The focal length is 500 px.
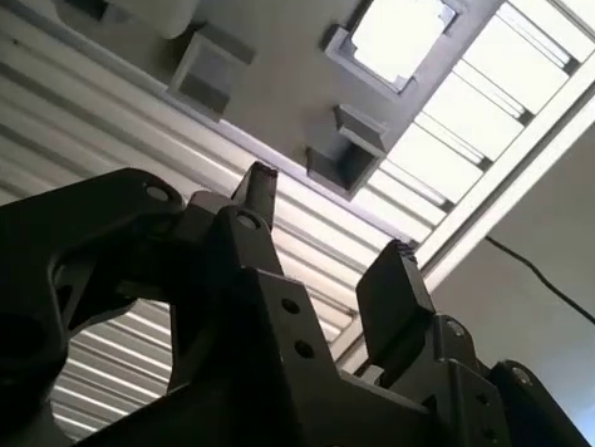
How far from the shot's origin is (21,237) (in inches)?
3.08

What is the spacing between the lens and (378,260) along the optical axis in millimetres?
151

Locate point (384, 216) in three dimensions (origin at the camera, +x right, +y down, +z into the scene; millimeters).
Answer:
(65, -5, 368)

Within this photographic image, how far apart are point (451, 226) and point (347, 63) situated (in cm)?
15.0

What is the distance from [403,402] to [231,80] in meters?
0.264

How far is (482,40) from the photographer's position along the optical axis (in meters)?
0.307

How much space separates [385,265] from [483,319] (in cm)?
146.5

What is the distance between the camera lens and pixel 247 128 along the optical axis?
0.328 metres

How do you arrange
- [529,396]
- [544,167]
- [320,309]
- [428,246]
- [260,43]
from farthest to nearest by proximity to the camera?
[320,309]
[428,246]
[544,167]
[260,43]
[529,396]

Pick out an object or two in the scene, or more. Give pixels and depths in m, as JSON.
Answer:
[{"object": "cpu", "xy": [399, 24], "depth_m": 0.282}]

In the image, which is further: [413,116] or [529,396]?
[413,116]

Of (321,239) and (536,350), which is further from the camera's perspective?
(536,350)

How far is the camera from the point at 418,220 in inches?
14.53

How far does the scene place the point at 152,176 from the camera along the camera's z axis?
0.365ft

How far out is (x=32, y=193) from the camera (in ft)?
1.180

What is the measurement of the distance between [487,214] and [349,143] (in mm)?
119

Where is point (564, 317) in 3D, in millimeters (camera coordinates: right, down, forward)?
(809, 284, 1465)

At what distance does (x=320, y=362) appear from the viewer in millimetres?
76
